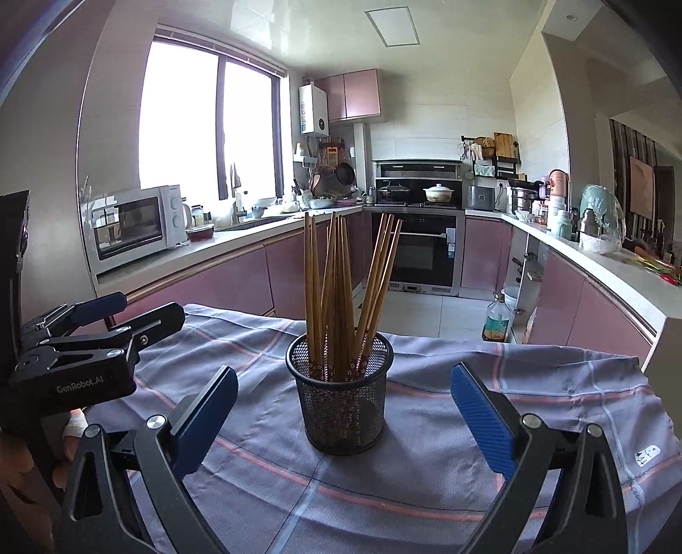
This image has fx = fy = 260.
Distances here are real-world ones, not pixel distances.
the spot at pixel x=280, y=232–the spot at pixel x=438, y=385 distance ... 3.6 feet
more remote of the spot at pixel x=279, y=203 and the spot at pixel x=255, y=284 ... The spot at pixel x=279, y=203
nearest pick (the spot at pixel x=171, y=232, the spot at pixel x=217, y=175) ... The spot at pixel x=171, y=232
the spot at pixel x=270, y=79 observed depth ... 5.8 feet
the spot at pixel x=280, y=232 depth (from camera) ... 4.0 feet
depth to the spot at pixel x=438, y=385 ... 1.0 feet
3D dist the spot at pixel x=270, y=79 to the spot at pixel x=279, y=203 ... 4.2 feet
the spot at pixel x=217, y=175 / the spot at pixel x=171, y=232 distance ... 3.1 feet
